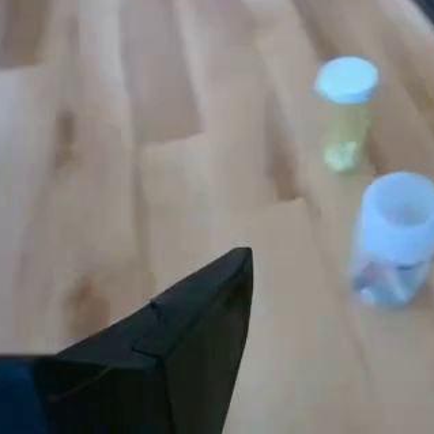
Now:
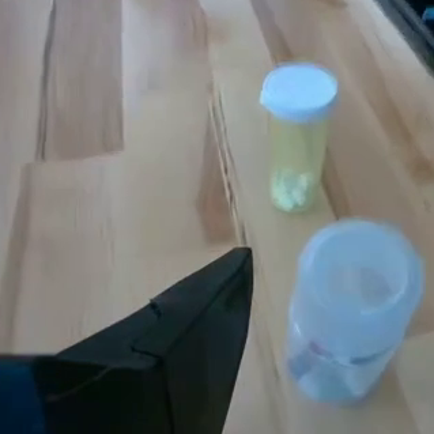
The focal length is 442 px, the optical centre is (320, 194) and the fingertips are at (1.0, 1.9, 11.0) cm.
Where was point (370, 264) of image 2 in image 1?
[411, 202]
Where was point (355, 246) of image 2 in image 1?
[401, 191]
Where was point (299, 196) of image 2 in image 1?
[349, 160]
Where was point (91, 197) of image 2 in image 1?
[187, 170]
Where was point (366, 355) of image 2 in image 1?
[408, 264]
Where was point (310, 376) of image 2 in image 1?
[368, 288]
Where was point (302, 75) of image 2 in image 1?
[349, 66]
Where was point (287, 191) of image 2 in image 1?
[339, 156]
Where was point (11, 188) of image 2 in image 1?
[125, 166]
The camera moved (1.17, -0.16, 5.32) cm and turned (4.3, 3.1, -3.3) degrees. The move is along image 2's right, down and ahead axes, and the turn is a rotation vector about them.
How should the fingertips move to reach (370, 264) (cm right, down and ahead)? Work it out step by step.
In image 1: (411, 202)
Lens distortion: small, but there's too little parallax to triangulate reliably
Depth ~ 11.5 cm
Right of the camera = (x - centre x) * depth / focal length = (370 - 320) * 11.5 / 442 = 1.3 cm
Down from the camera = (y - centre y) * depth / focal length = (264 - 194) * 11.5 / 442 = 1.8 cm
From the fingertips = (right, down, depth) - fingertips = (1.3, 1.8, 11.5) - (1.0, 1.9, 11.0) = (0.3, -0.1, 0.5) cm
Would the fingertips close on that exact spot? maybe
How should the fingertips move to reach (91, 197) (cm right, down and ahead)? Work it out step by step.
In image 1: (187, 170)
Lens distortion: small
With the camera's turn undone = (187, 170) rotated by (-4.3, -3.1, 3.3) degrees = (161, 195)
Parallax in x = 161 - 91 = 70 px
Pixels from centre = 161 - 320 = -159 px
Depth = (focal length * move right - pixels from centre * move ahead) / parallax = (442 * 1.17 - (-159) * 5.32) / 70 = (517.14 - (-845.88)) / 70 = 1363.02 / 70 = 19.5 cm
Right of the camera = (x - centre x) * depth / focal length = (91 - 320) * 19.5 / 442 = -10.1 cm
Down from the camera = (y - centre y) * depth / focal length = (197 - 194) * 19.5 / 442 = 0.1 cm
From the fingertips = (right, down, depth) - fingertips = (-10.1, 0.1, 19.5) - (1.0, 1.9, 11.0) = (-11.1, -1.8, 8.5) cm
Would the fingertips close on that exact spot? no
